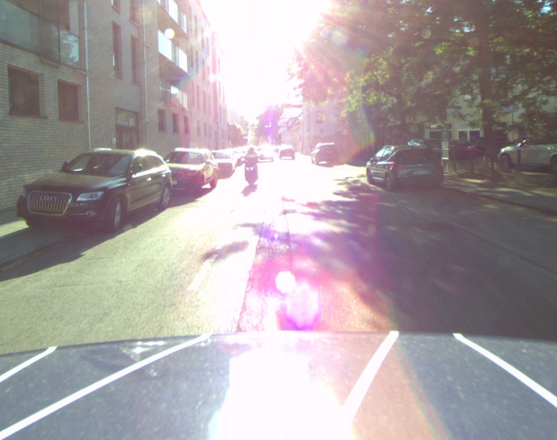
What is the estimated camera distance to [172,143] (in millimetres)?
21762

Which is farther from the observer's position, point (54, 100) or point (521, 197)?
point (54, 100)

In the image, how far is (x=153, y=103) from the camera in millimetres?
18540

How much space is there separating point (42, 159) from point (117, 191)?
14.9ft

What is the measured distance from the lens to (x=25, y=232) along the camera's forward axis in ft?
24.1

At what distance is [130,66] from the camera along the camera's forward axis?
15625 mm

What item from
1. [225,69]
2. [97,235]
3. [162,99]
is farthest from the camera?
[225,69]

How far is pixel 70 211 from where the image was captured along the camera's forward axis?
6.69 meters

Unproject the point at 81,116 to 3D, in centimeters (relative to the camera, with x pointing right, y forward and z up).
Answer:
(-680, 1196, 356)

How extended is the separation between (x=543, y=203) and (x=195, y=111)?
24.1 meters

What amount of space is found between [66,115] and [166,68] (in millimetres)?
13371

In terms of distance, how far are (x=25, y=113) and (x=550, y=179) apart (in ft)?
52.9

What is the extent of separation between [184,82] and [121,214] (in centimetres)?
2021

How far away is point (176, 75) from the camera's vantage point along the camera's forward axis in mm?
24942

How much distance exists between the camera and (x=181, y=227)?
8377 millimetres

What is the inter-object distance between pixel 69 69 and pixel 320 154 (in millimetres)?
20838

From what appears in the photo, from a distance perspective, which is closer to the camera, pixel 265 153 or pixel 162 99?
pixel 162 99

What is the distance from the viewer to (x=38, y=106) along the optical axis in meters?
9.96

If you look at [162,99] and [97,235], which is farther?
[162,99]

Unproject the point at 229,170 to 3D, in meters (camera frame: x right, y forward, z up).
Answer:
(-2.91, 21.13, 2.99)

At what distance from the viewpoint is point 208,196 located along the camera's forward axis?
1350cm

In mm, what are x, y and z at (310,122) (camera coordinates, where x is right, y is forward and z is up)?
(4262, 48266, 13343)

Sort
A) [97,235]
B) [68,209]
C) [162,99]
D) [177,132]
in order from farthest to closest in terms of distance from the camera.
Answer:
1. [177,132]
2. [162,99]
3. [97,235]
4. [68,209]
